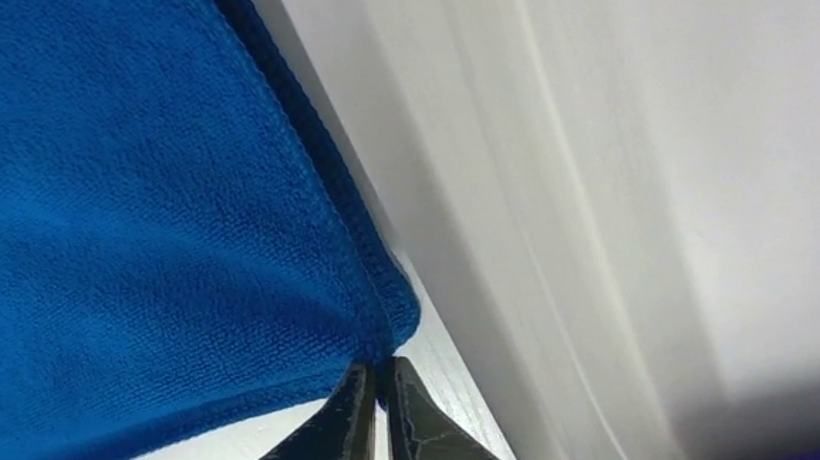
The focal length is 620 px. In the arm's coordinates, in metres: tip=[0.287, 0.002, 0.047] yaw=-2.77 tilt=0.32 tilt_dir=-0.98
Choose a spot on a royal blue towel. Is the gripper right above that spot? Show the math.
Royal blue towel: at (94, 276)
Going straight down, the gripper lands at: (388, 297)
Error right in the image ≈ -0.087 m
Error up in the image ≈ 0.004 m
Image right, in the arm's axes = (cos(yaw), sin(yaw)) = (cos(-2.77), sin(-2.77)) = (-0.932, -0.363)
Image up, in the arm's axes = (-sin(yaw), cos(yaw)) = (0.363, -0.932)
Move = error right × image right + error up × image up = -0.087 × (-0.932, -0.363) + 0.004 × (0.363, -0.932) = (0.083, 0.028) m
New position = tip + move = (0.287, 0.002) + (0.083, 0.028) = (0.370, 0.030) m
Distance to move = √(0.083² + 0.028²) = 0.088 m
Lined up (within 0.02 m)? 0.088 ≥ 0.02, so no
